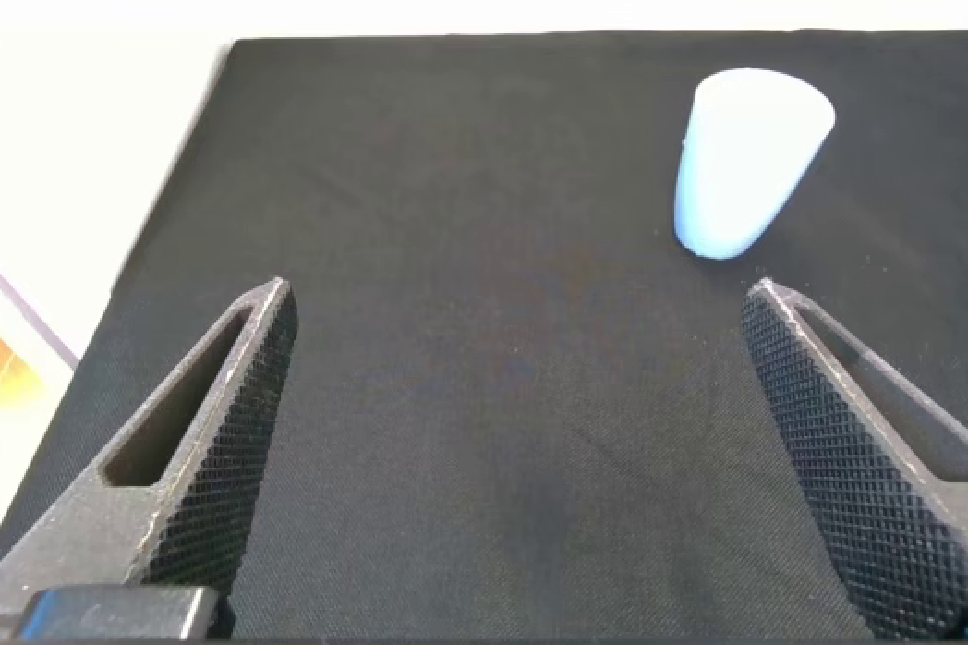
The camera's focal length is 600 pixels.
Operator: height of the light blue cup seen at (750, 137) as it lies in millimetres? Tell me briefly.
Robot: It stands 104 mm high.
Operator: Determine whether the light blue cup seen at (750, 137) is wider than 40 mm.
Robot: yes
